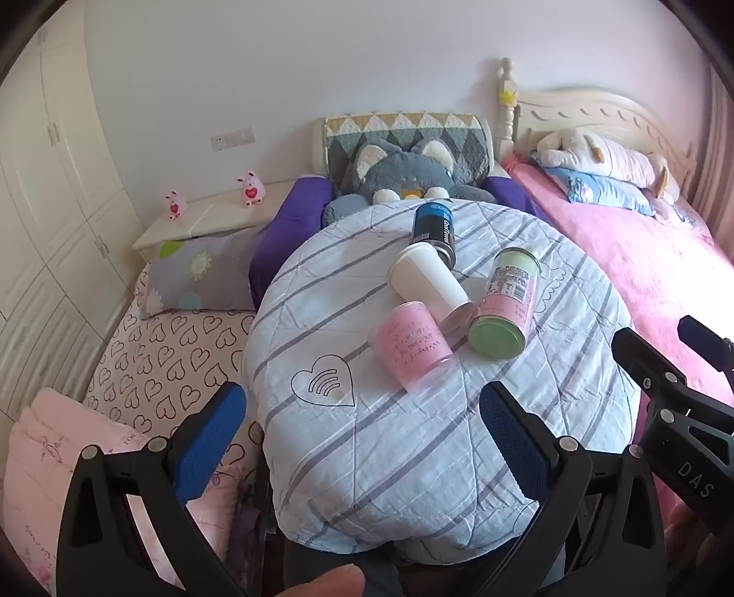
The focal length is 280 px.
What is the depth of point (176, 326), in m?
0.961
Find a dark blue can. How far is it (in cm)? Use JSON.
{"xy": [431, 224], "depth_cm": 36.9}
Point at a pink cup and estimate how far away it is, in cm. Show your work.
Position in the image: (408, 340)
Opposite edges: (384, 364), (439, 331)
Span in the image = √((439 − 384)² + (364 − 331)²) = 64 px
Actual span ≈ 6.0 cm
Distance from the camera = focal length × actual span ÷ span in the image = 280 × 6.0 ÷ 64 = 26.2 cm
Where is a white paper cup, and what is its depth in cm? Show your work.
Position in the image: (419, 274)
Opposite edges: (401, 252), (457, 327)
Span in the image = √((457 − 401)² + (327 − 252)²) = 94 px
Actual span ≈ 10.6 cm
Distance from the camera = focal length × actual span ÷ span in the image = 280 × 10.6 ÷ 94 = 31.6 cm
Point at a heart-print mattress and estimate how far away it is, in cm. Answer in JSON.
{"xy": [370, 465], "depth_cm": 22.2}
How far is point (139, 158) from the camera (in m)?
1.160
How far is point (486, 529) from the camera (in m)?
0.169
